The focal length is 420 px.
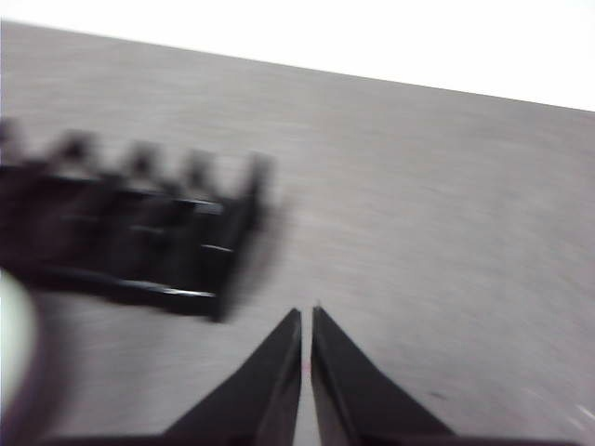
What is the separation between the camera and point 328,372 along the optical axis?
8.6cm

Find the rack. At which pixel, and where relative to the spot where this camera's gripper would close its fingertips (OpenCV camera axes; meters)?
[131,237], offset (-0.143, -0.017, 0.220)

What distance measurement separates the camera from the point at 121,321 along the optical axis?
0.997ft

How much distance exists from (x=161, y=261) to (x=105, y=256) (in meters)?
0.042

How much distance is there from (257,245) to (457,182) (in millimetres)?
255

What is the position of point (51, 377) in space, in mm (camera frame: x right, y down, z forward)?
(-161, 99, 268)

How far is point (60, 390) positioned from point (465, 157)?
1.586 ft

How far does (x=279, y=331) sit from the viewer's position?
10.5 centimetres

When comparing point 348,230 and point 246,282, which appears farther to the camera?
point 348,230

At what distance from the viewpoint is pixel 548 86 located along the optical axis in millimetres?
655

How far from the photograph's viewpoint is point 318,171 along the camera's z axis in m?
0.475

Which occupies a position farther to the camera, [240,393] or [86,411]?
[86,411]

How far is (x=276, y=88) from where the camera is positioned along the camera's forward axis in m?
0.627

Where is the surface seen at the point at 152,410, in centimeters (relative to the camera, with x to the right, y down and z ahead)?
(-9.4, 11.6, 25.9)

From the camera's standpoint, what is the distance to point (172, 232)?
0.342 m

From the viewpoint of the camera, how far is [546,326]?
34.0 centimetres

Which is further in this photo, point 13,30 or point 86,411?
point 13,30

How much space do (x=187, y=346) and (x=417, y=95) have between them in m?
0.534
